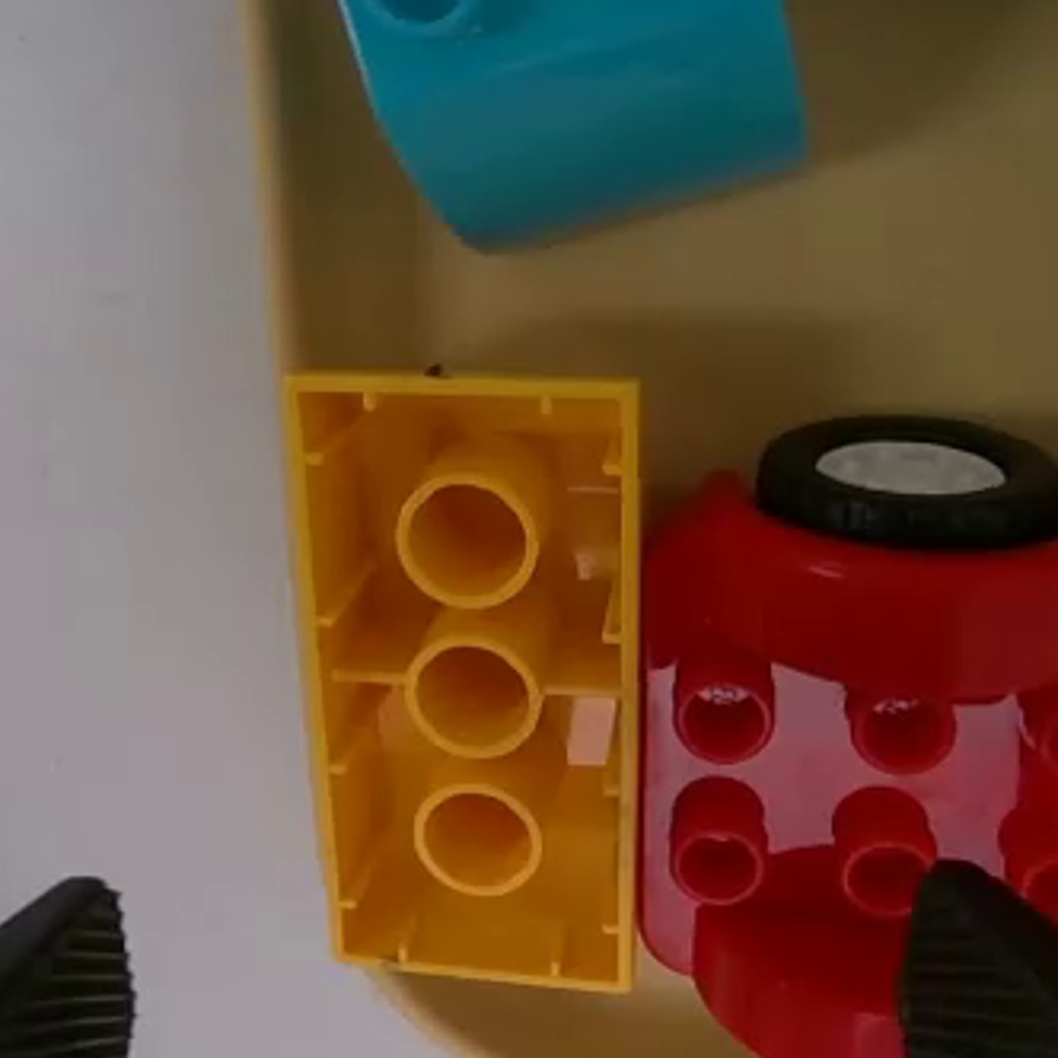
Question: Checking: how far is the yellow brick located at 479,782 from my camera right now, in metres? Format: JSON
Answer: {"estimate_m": 0.123}

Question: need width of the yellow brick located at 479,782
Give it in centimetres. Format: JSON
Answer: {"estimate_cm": 3.3}

